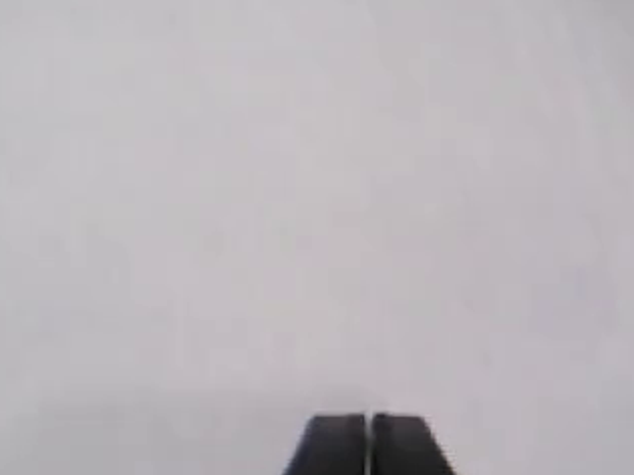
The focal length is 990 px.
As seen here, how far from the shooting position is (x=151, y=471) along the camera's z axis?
0.236 m

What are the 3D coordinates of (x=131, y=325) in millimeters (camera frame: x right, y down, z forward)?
(-49, 23, 267)

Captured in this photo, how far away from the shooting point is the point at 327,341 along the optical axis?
0.269m

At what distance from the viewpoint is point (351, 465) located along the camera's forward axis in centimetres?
10.2

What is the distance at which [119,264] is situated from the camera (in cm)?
28.3

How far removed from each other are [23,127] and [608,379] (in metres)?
0.195

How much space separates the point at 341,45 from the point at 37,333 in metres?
0.167

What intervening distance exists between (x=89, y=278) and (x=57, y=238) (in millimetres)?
18

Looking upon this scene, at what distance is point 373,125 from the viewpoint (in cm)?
33.9

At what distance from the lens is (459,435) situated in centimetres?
25.1

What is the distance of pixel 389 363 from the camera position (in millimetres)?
266

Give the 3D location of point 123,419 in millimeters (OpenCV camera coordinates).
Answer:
(-47, 44, 246)

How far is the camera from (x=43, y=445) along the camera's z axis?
23.9cm

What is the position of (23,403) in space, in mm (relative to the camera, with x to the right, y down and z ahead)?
(-71, 40, 247)

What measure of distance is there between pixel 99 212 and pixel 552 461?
0.147 meters

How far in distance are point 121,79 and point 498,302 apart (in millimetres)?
151

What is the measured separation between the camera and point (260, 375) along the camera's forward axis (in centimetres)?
25.9

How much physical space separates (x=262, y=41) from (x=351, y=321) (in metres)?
0.138
